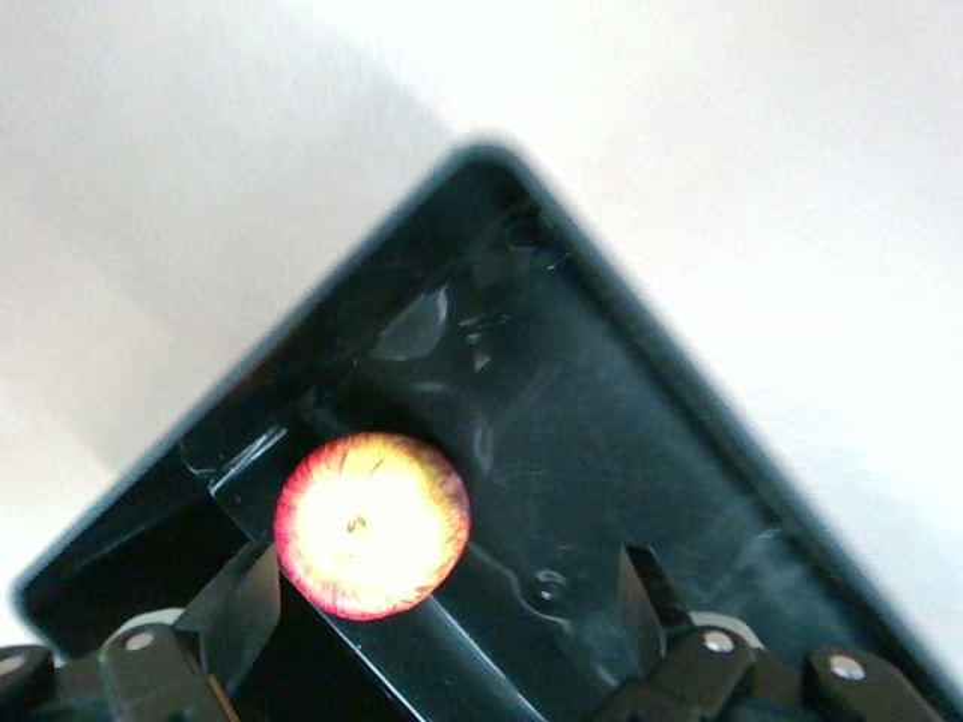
Q1. Estimate the distance between the camera and the apple. Roughly is fine.
A1. Roughly 21 centimetres

Q2. Quick check: width of the apple? Roughly is fine.
A2. Roughly 7 centimetres

